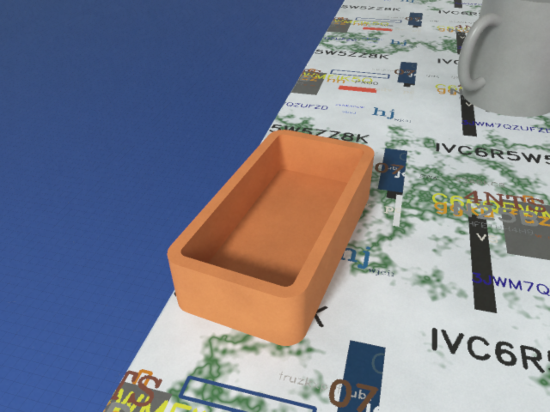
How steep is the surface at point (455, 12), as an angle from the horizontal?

0°.

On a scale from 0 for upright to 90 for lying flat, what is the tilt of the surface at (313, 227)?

90°.

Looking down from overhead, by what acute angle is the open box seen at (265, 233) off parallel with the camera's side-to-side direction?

67°.

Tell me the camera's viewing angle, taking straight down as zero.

52°.

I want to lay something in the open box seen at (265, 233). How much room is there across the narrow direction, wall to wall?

63 millimetres.

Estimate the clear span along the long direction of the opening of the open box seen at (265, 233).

136 millimetres.

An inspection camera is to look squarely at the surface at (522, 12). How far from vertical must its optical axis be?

90°.

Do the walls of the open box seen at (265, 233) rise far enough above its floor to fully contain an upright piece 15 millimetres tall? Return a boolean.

True

